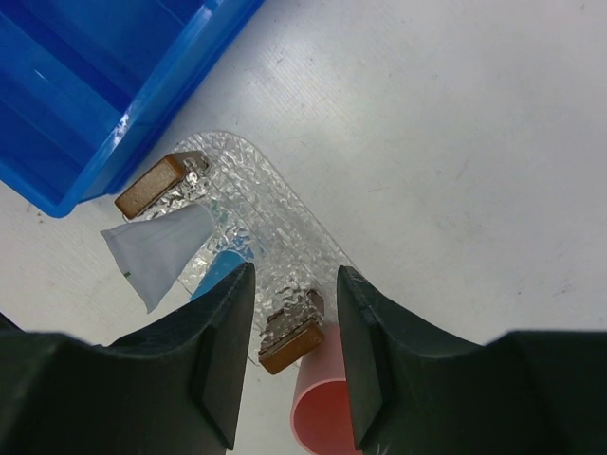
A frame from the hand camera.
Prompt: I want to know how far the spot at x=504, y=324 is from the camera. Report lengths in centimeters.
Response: 38.7 cm.

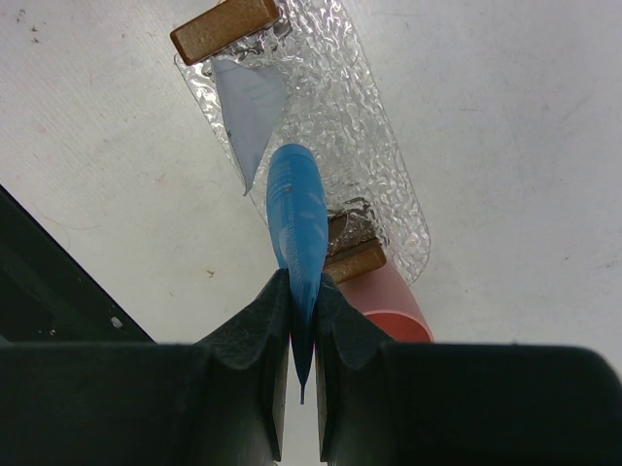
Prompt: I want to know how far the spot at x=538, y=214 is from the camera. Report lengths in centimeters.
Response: 34.5 cm.

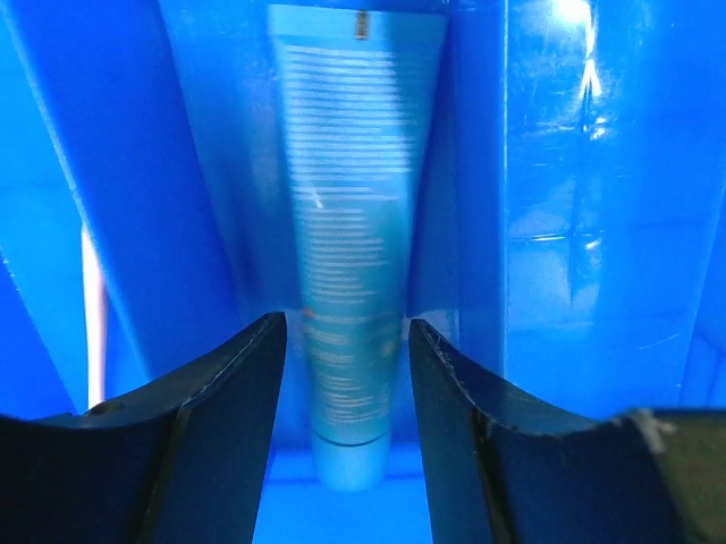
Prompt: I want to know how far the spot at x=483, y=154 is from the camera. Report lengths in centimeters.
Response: 12.8 cm.

